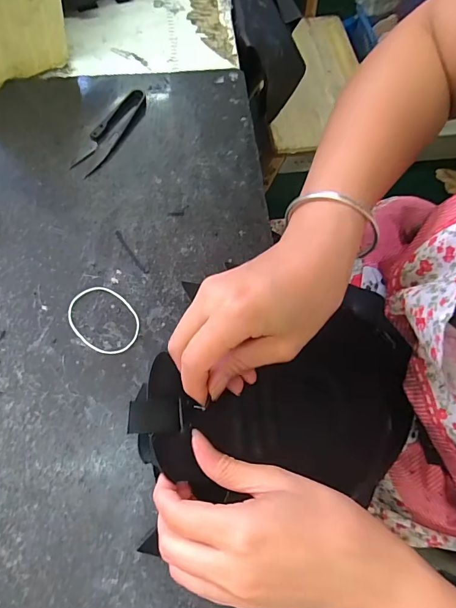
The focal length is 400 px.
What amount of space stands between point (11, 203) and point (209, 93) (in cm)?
21.8

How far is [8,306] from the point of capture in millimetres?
302

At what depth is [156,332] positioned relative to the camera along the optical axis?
319 mm

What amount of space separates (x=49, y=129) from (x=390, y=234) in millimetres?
322

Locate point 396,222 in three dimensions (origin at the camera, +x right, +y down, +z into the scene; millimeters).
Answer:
(147, -73, 395)

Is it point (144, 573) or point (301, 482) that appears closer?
point (301, 482)

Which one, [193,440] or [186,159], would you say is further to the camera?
[186,159]

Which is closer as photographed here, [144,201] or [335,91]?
[144,201]

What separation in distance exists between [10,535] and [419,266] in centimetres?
33.3

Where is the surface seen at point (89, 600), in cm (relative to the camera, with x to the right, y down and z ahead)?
(-9.8, 20.5, 25.5)

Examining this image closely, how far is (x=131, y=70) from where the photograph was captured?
42.4 cm

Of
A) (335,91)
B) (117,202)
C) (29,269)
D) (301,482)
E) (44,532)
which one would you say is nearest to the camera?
(301,482)

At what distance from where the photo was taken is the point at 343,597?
0.670 feet

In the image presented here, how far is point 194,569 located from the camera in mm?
201

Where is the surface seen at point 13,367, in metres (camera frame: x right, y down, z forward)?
(-0.171, 0.050, 0.288)

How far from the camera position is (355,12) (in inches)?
49.28

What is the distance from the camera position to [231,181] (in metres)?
0.377

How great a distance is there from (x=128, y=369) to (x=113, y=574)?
14.5cm

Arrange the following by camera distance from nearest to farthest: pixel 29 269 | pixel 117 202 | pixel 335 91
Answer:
pixel 29 269 < pixel 117 202 < pixel 335 91

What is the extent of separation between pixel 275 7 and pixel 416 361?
0.490 metres

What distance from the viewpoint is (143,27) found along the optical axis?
0.434 m

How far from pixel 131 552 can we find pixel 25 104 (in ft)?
1.288

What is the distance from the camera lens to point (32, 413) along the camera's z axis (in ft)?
0.926
